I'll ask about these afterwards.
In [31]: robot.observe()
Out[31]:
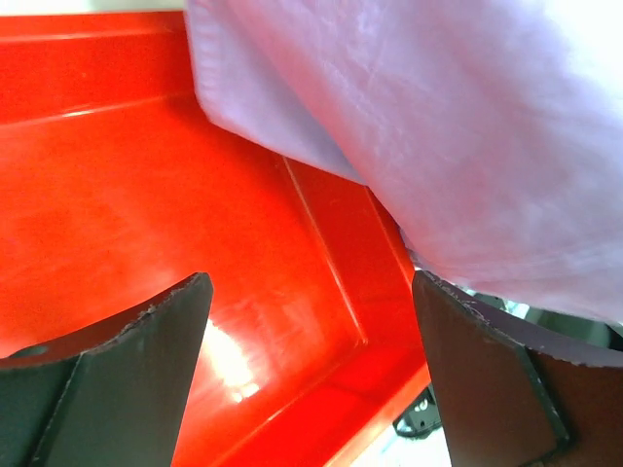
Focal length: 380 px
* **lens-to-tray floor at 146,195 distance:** 27.2 cm
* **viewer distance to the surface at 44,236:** 23.4 cm
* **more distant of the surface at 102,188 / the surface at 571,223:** the surface at 102,188
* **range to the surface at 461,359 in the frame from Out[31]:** 10.2 cm
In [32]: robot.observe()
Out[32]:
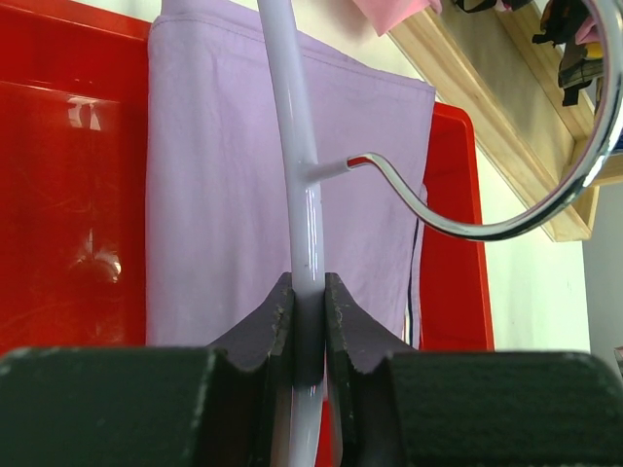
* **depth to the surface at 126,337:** 23.8 cm
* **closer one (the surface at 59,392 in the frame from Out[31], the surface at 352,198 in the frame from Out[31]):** the surface at 59,392 in the frame from Out[31]
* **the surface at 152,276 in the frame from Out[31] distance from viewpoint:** 26.3 cm
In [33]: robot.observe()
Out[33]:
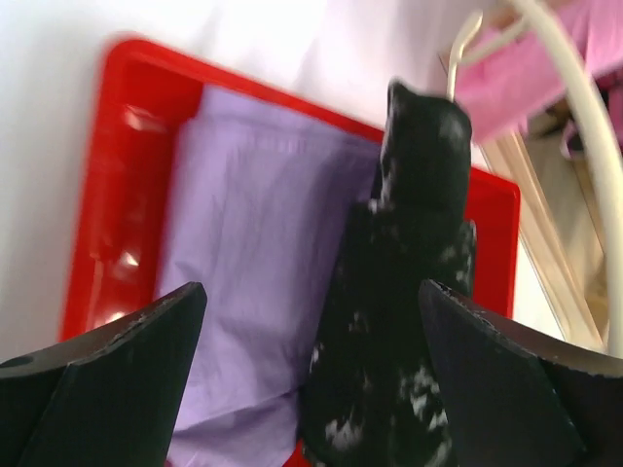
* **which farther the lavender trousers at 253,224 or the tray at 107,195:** the lavender trousers
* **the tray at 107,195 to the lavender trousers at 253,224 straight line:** 9.2 cm
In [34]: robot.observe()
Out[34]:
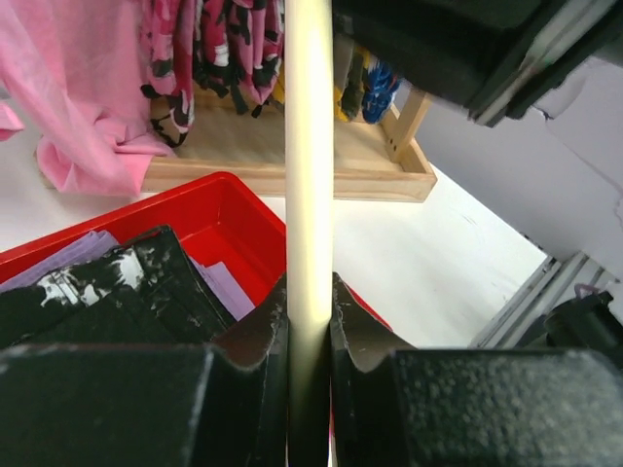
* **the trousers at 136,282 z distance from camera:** 33.8 cm
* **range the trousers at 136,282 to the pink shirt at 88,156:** 15.3 cm
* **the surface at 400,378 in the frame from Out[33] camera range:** 22.7 cm
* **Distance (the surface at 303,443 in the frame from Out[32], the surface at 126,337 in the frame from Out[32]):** 16.9 cm
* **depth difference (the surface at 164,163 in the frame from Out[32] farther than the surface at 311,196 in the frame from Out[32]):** 8.3 cm
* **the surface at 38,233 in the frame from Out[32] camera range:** 21.6 cm
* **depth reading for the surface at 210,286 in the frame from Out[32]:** 21.5 cm
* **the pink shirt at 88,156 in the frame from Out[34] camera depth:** 38.8 cm
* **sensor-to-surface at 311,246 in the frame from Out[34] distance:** 9.7 cm
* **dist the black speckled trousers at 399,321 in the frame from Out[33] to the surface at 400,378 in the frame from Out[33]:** 3.4 cm
